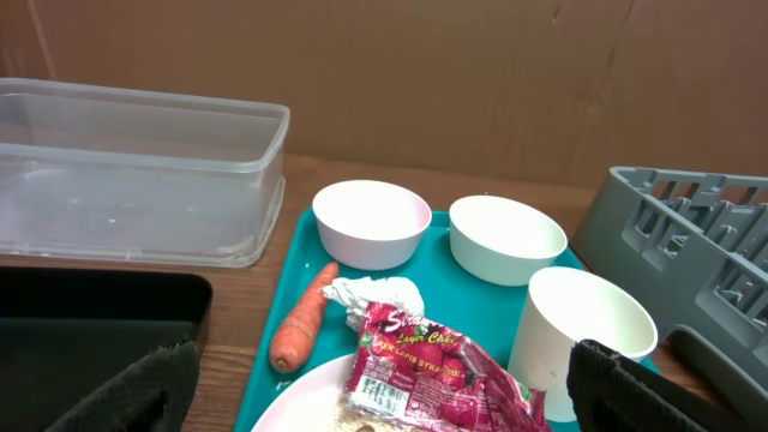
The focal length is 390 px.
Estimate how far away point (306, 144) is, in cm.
60.2
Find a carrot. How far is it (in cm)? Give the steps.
Location: (304, 318)
Endpoints: (291, 310), (321, 323)
Size in pixels = sqrt((321 - 291)**2 + (323 - 310)**2) = 33 px
Physical size ~ 2.4 cm
Distance from the camera = focal length * physical size / size in pixels = 390 * 2.4 / 33 = 28.4 cm
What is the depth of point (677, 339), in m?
0.334
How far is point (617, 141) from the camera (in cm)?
60.3
